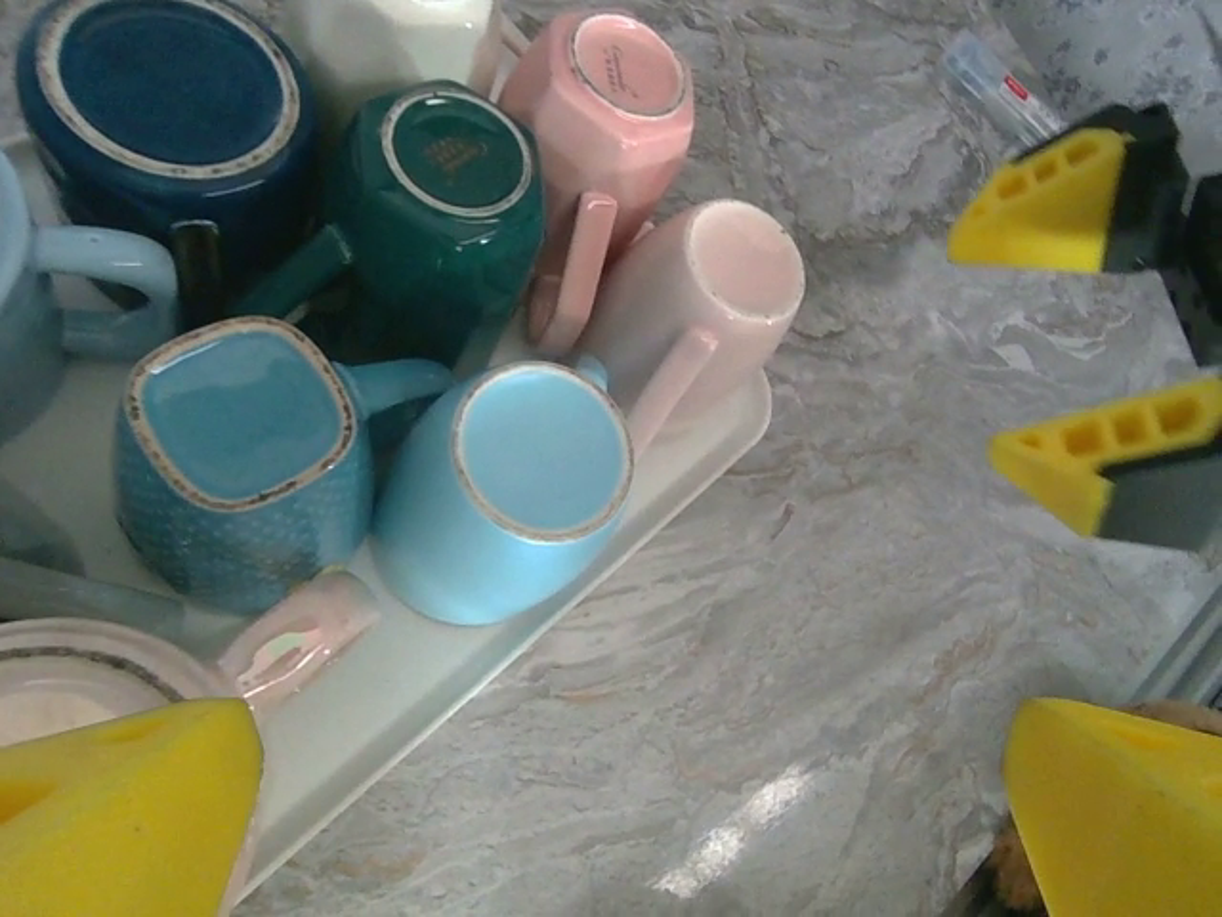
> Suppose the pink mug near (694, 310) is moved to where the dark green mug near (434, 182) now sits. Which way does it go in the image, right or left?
Left
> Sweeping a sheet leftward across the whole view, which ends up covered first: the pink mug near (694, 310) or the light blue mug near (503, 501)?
The pink mug
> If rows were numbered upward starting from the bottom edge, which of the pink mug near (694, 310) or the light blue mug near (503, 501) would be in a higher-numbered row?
The pink mug
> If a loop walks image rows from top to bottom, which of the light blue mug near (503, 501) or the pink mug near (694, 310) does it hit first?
The pink mug
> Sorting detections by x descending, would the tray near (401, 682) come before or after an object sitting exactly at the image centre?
After
